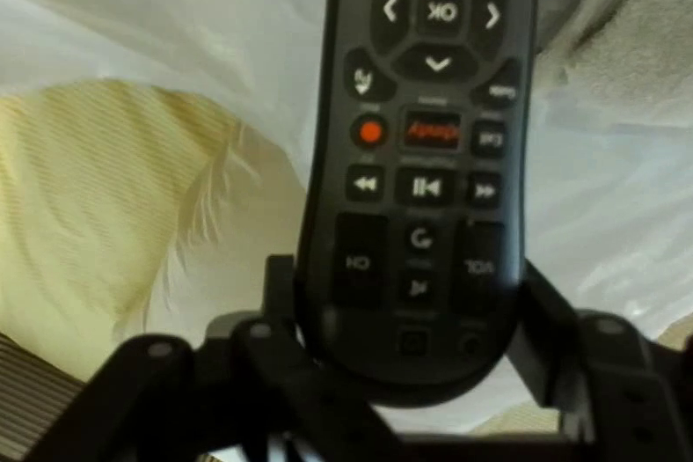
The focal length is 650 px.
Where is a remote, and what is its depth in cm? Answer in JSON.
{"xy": [426, 155], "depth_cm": 13.6}
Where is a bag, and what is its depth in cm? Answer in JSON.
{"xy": [673, 200], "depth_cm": 29.7}
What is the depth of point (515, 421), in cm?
82.5
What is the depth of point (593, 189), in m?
0.31
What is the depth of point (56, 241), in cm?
81.1
